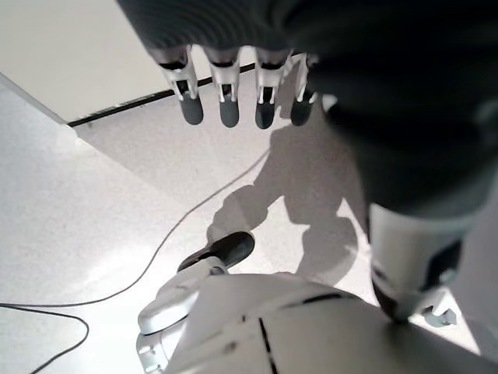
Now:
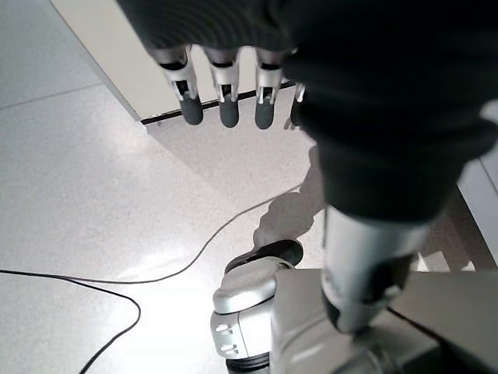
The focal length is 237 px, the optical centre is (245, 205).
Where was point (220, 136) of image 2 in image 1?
[161, 134]
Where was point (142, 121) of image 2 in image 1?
[69, 123]
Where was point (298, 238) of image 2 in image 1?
[251, 230]
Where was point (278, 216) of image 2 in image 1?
[230, 210]
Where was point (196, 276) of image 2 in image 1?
[148, 283]
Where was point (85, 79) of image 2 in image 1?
out of view
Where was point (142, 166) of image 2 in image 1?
[74, 173]
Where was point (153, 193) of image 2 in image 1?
[91, 201]
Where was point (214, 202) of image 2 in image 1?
[160, 203]
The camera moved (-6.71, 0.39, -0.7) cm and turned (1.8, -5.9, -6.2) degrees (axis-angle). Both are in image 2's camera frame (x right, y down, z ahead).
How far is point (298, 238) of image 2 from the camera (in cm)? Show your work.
Same point in image 1: (251, 230)
Lens distortion: small
Without the rotation = (251, 230) rotated by (-1.8, 5.9, 6.2) degrees = (272, 240)
Parallax in x = 272 − 298 = -26 px
Pixels from centre = 272 − 245 = 27 px
Depth = (focal length × move right − pixels from centre × move ahead) / parallax = (237 × (-6.71) − 27 × (-0.7)) / (-26) = (-1590.27 − (-18.9)) / (-26) = -1571.37 / (-26) = 60.4 cm
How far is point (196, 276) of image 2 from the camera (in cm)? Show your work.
Same point in image 1: (148, 283)
Lens distortion: small
Without the rotation = (148, 283) rotated by (-1.8, 5.9, 6.2) degrees = (167, 279)
Parallax in x = 167 − 196 = -29 px
Pixels from centre = 167 − 245 = -78 px
Depth = (focal length × move right − pixels from centre × move ahead) / parallax = (237 × (-6.71) − (-78) × (-0.7)) / (-29) = (-1590.27 − 54.6) / (-29) = -1644.87 / (-29) = 56.7 cm
